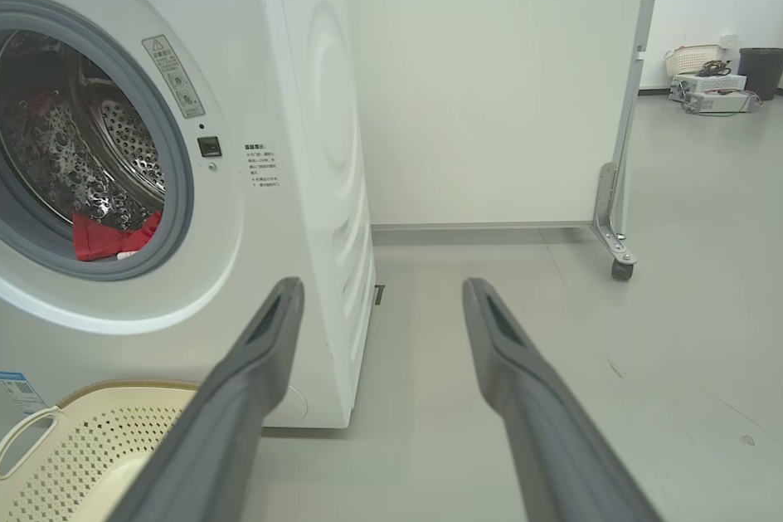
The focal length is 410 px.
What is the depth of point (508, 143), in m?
0.953
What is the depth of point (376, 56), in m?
0.893
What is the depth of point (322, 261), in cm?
49.8
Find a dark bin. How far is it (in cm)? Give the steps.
Location: (765, 71)
Edge pixels: (740, 59), (781, 76)
Apparent size = √((781 − 740)² + (76 − 59)²) = 44 px
Real size ≈ 22.8 cm
Distance = focal length × real size / apparent size = 410 × 22.8 / 44 = 212.5 cm
